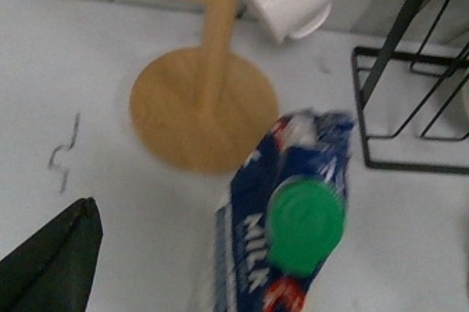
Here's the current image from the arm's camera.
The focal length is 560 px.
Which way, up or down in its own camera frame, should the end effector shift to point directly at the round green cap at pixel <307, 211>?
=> down
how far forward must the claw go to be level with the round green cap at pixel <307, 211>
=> 0.084 m
